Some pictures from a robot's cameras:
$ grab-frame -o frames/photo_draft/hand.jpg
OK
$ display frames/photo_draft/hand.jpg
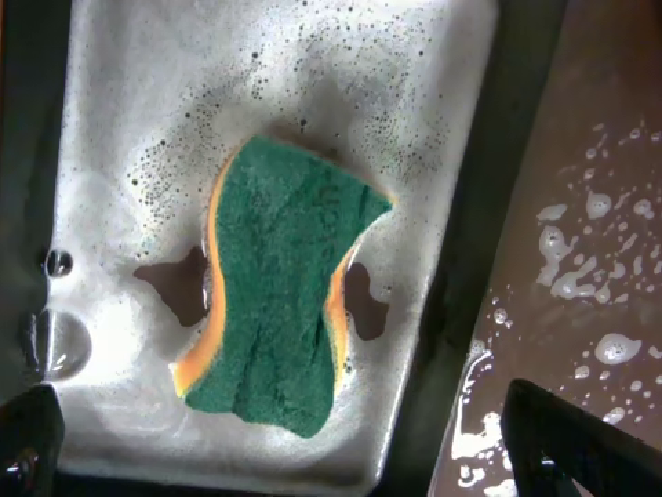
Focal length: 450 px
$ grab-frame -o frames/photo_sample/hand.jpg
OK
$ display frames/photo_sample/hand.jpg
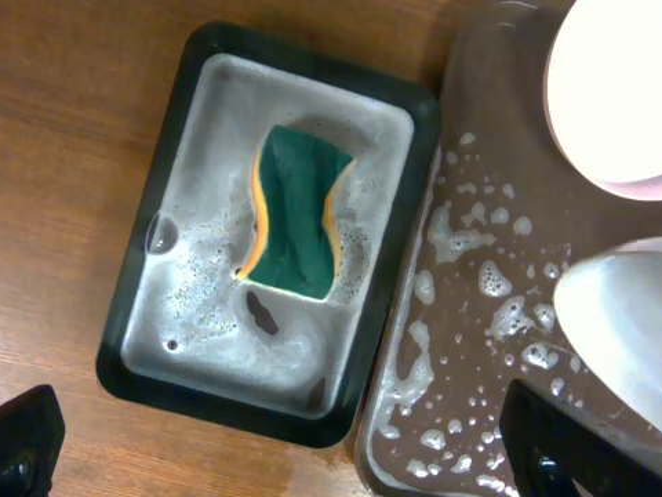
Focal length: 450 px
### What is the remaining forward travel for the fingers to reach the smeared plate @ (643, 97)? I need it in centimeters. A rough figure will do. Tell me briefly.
Approximately 31 cm.

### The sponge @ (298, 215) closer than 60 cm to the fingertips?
yes

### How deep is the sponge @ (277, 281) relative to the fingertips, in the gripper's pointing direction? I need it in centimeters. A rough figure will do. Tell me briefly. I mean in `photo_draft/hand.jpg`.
8 cm forward.

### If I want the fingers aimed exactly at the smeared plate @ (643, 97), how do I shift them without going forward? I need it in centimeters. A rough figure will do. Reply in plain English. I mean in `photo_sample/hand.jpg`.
29 cm right and 2 cm up to line up with the smeared plate @ (643, 97).

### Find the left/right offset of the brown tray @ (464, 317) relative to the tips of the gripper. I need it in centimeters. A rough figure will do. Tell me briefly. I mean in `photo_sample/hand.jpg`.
About 15 cm right, I think.

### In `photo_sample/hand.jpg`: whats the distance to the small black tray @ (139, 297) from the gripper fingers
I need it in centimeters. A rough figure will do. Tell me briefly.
About 27 cm.

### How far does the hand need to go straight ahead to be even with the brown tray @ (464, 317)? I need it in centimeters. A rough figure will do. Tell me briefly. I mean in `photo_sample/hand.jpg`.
23 cm along the approach axis.

